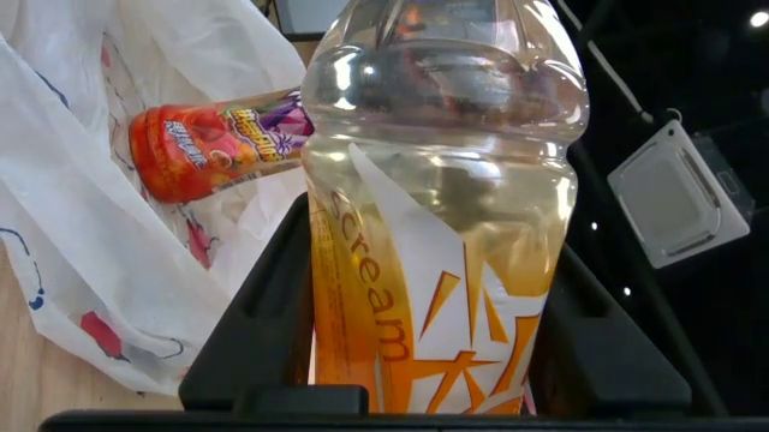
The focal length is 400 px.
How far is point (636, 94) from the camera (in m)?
2.832
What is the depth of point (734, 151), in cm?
233.0
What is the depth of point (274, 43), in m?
0.316
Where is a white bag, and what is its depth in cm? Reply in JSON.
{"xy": [105, 58], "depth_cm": 23.8}
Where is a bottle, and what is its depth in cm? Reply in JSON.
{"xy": [209, 145], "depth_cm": 24.4}
